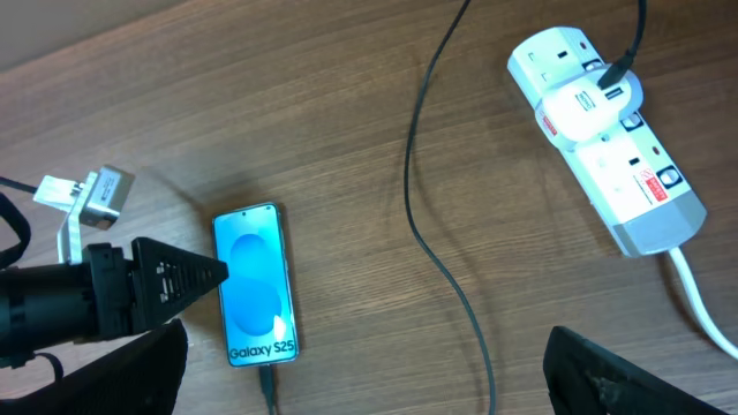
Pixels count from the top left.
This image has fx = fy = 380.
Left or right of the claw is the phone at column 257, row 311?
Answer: left
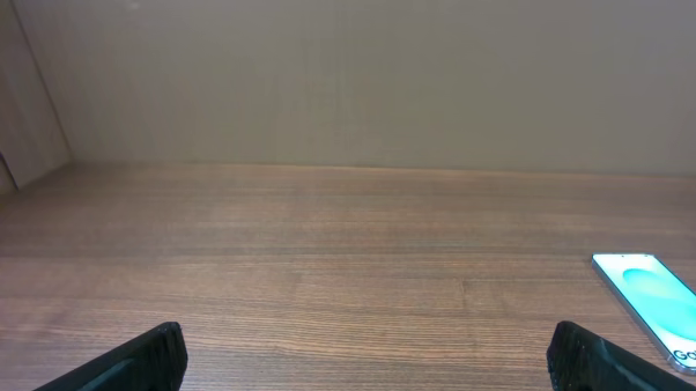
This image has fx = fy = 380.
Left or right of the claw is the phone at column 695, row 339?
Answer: right
